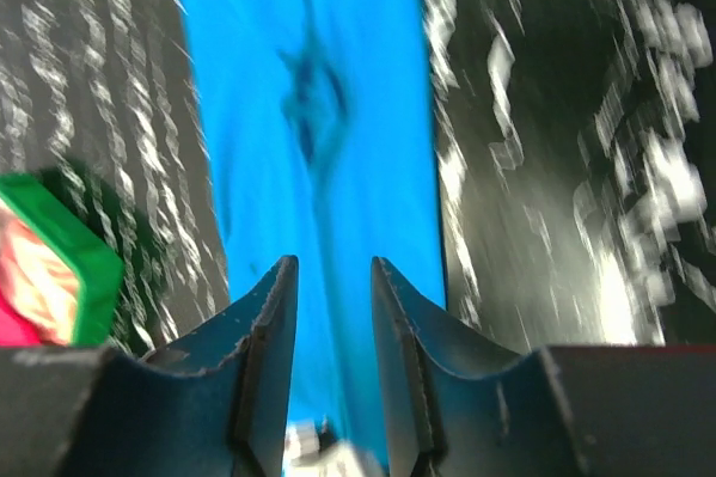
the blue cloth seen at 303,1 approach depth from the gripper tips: 25.7 centimeters.
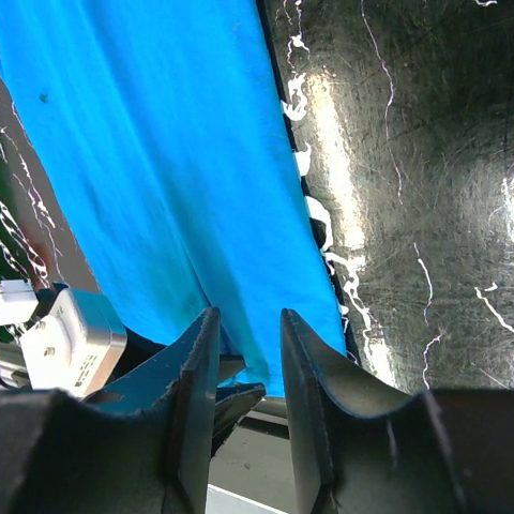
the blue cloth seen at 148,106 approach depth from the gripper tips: 15.6 centimeters.
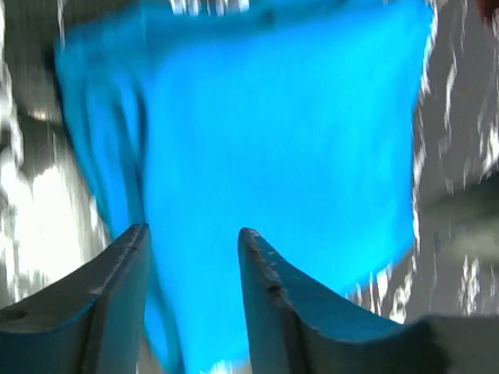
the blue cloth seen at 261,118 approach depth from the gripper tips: 9.4 centimeters.
